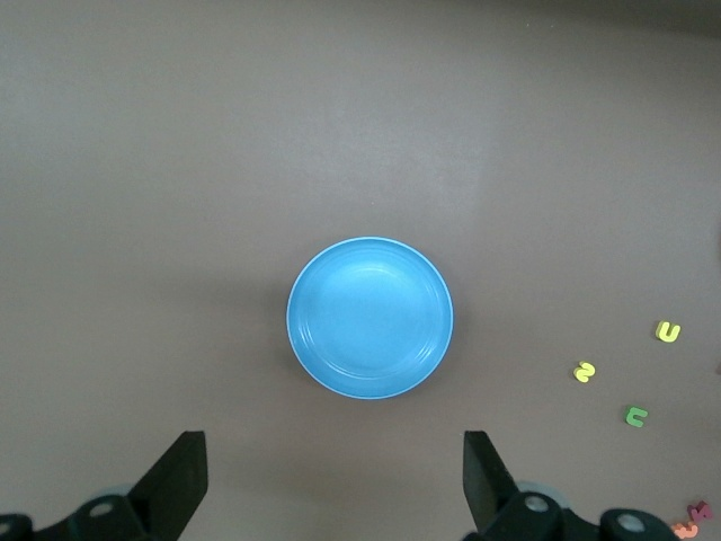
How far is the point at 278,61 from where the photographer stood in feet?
1.646

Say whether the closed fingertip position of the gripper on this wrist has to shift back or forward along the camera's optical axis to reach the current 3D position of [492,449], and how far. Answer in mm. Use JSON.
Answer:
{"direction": "back", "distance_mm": 30}

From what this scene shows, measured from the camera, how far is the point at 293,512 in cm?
57.7

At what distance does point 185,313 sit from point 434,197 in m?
0.338

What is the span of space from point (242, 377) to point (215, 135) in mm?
297

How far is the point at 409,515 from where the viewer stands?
579 mm

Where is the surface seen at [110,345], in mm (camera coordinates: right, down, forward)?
(-319, 88, 546)

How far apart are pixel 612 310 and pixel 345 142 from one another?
0.390m

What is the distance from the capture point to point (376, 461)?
22.38 inches

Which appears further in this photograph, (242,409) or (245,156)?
(242,409)

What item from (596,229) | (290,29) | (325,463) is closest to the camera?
(290,29)

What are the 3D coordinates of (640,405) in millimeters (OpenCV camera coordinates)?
(358, 168, 561)

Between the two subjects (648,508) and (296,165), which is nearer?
(296,165)

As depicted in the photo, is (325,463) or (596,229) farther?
(325,463)

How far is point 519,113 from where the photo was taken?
512mm

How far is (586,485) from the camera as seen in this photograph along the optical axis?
57.5 centimetres

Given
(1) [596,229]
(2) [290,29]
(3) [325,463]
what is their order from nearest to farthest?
(2) [290,29]
(1) [596,229]
(3) [325,463]

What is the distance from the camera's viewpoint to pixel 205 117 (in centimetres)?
51.0

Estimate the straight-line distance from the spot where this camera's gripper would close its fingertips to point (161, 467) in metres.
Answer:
0.063

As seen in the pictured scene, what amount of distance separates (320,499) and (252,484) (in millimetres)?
92

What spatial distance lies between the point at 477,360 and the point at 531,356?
2.71 inches

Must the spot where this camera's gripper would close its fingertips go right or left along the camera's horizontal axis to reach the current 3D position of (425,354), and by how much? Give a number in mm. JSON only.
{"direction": "right", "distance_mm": 86}

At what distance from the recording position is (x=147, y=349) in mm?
547

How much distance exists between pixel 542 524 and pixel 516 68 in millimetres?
523

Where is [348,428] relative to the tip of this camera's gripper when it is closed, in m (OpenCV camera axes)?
(-0.009, 0.136, 0.398)

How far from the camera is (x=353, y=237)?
0.530 m

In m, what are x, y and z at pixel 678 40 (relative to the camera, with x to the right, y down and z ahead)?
(0.364, -0.272, 0.501)
